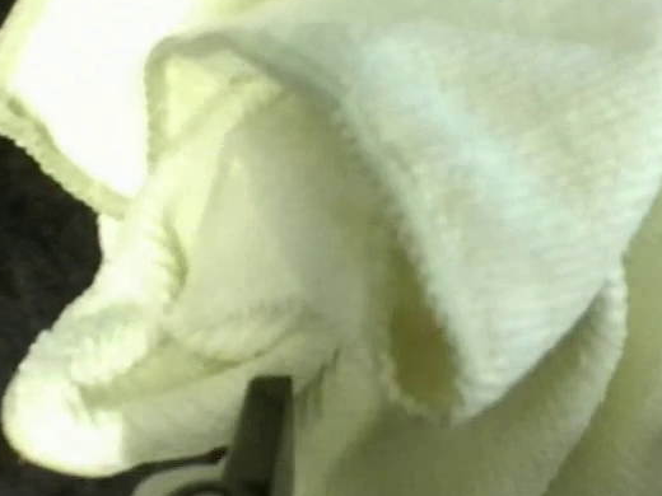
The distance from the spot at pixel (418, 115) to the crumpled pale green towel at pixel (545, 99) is 21 mm.
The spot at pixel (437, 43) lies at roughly 143 mm from the camera.
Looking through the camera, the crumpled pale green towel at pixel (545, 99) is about 140 mm away.
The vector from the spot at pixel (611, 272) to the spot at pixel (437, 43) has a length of 44 mm.
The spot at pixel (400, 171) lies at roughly 129 mm from the camera.
